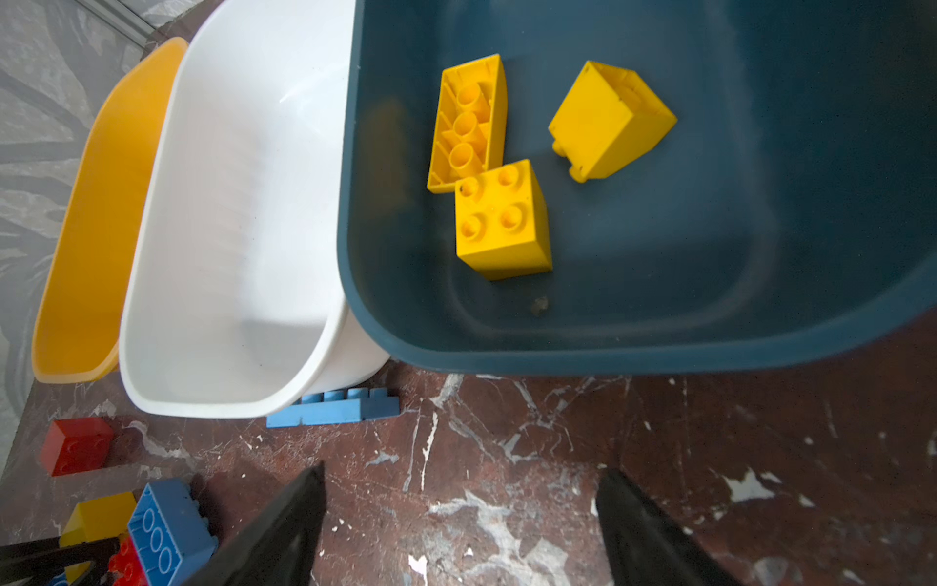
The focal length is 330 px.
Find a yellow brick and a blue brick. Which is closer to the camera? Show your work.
Yellow brick: pixel (613, 120), depth ≈ 12.7 cm
Blue brick: pixel (167, 528), depth ≈ 20.7 cm
Compare the depths: 12.7 < 20.7
Closer: yellow brick
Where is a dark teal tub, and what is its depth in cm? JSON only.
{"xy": [749, 251], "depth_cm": 12.1}
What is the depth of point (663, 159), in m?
0.14
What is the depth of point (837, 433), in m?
0.11
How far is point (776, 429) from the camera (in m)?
0.11
